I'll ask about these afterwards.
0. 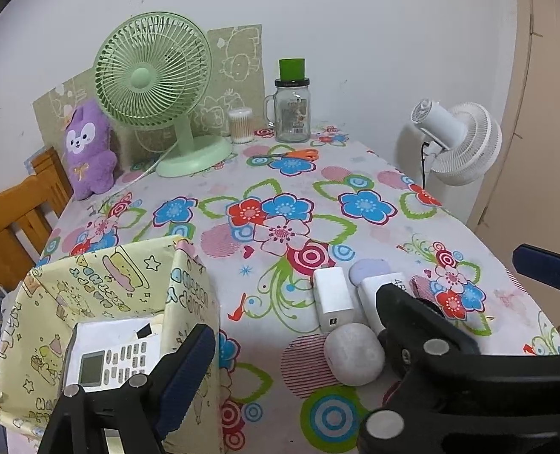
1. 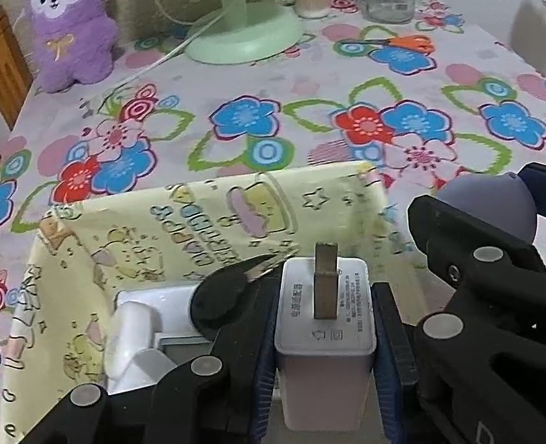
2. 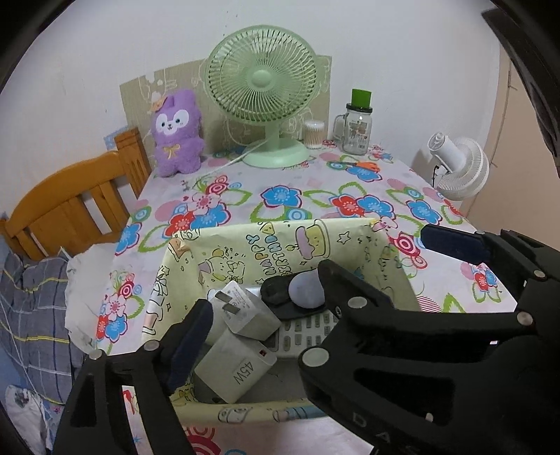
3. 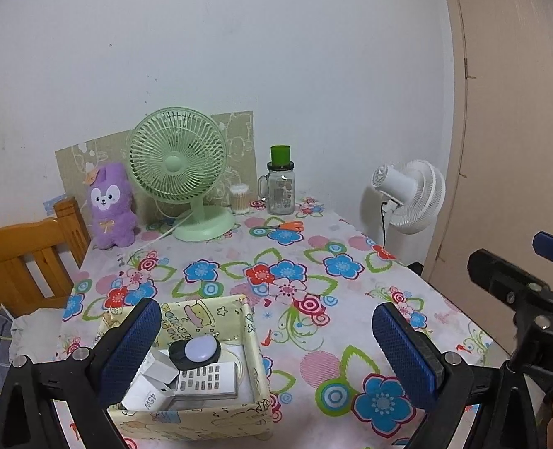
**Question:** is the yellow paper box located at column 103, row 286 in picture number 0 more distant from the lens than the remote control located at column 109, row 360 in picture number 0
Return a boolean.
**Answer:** True

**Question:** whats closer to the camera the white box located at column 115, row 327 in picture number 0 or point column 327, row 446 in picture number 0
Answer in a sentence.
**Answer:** Point column 327, row 446 in picture number 0 is nearer the lens.

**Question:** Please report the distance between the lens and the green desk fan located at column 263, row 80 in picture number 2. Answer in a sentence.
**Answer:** The green desk fan located at column 263, row 80 in picture number 2 sits about 0.295 metres away.

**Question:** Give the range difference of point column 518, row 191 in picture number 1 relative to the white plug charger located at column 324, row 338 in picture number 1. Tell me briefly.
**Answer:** Estimated 0.033 metres.

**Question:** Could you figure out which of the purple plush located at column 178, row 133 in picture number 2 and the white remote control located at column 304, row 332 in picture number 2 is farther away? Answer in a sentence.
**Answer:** The purple plush is farther.

